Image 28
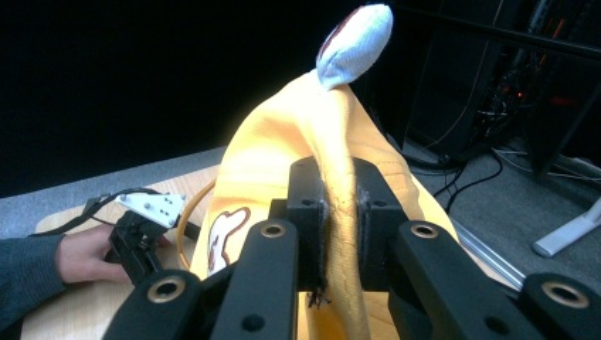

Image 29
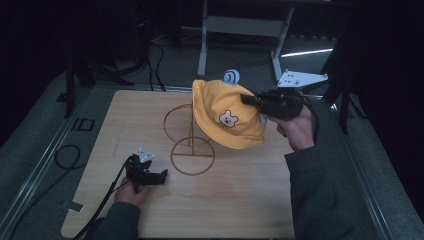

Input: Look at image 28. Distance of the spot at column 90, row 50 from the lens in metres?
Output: 1.14 meters.
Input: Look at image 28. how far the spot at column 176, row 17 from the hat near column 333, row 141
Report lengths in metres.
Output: 1.33 meters.
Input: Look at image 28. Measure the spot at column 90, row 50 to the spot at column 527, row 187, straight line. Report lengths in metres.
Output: 2.05 meters.
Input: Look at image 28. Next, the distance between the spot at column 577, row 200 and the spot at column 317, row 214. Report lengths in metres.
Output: 1.93 meters.
